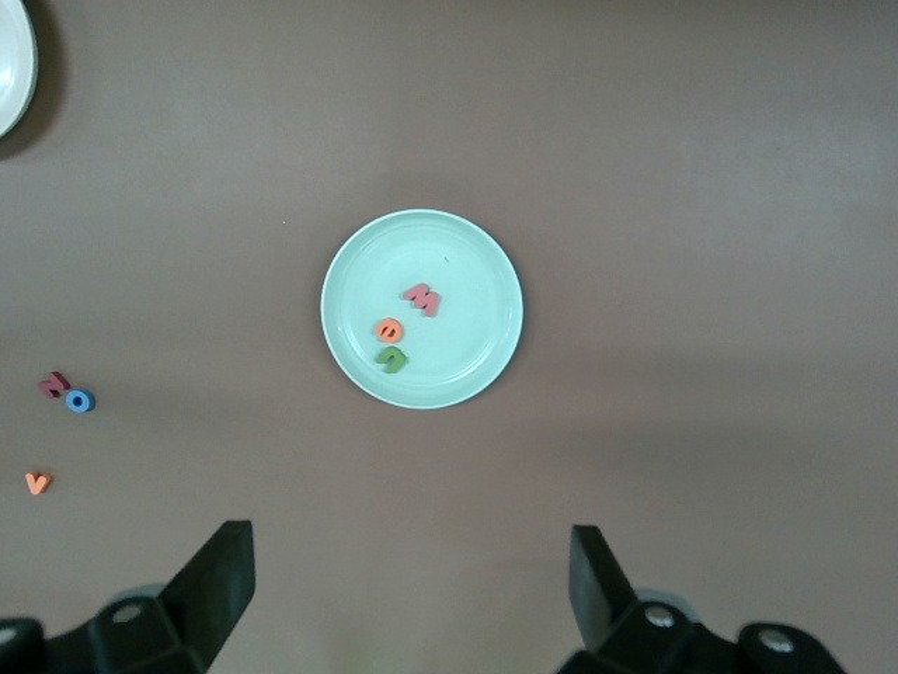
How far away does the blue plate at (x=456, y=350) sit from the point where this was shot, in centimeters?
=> 56.1
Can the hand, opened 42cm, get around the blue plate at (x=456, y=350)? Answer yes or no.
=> Yes.
